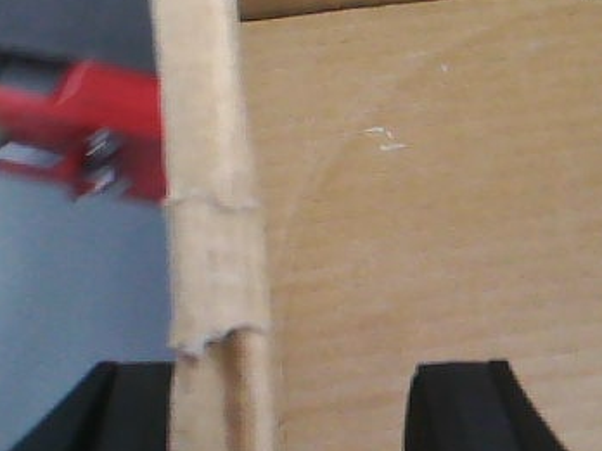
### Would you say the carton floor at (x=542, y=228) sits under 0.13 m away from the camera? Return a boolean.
false

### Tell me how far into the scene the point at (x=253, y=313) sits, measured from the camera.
9.3 cm

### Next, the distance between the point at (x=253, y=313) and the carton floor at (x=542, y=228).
21.1 cm

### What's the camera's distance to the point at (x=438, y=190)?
29.4 cm

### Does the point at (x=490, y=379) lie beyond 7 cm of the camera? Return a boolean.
true

